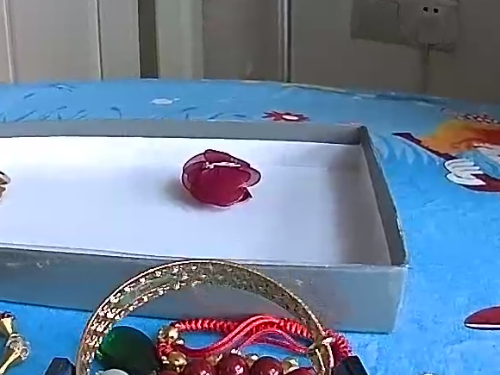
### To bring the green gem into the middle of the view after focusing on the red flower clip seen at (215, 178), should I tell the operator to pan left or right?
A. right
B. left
B

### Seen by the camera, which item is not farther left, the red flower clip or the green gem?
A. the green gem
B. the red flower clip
B

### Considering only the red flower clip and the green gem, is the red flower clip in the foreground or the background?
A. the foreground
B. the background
B

